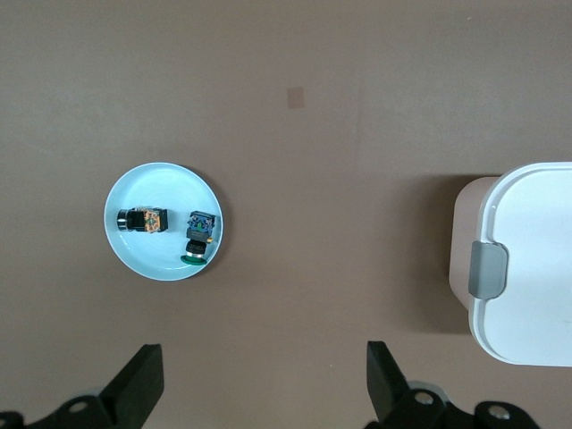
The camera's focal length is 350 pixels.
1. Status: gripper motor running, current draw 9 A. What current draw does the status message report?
The status message reports a current draw of 9 A.
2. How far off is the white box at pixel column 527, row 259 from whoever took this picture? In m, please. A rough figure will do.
Approximately 0.38 meters
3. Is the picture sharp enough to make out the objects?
Yes, the objects are reasonably clear and the scene is evenly lit with soft shadows.
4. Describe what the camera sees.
A round light blue plate holds two small dark objects, one with orange markings and one with bluish parts and a green end. To the right, a container with a white lid and a grey latch is partly cut off by the edge of the photo. Two black gripper fingers show along the bottom.
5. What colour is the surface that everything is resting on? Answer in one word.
Brown
